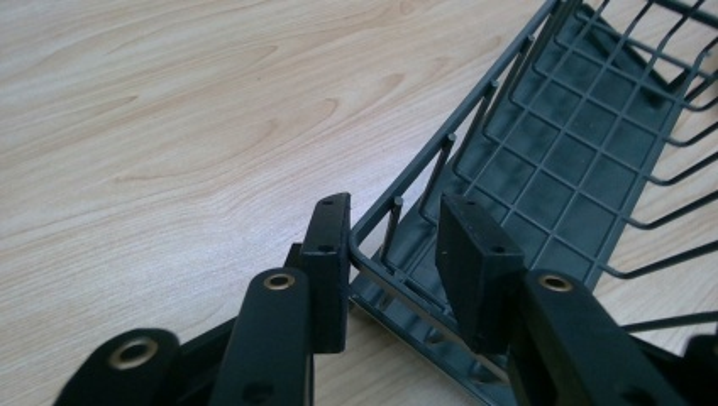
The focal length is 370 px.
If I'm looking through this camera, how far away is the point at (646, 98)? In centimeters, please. Roughly 24.0 cm.
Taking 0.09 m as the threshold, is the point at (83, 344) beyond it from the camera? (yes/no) Yes.
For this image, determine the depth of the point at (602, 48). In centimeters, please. Roughly 24.8 cm.
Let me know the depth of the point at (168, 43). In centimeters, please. Roughly 25.9 cm.
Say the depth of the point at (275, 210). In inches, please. Roughly 8.2 in.
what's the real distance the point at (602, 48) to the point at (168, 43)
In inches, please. Roughly 11.8 in.
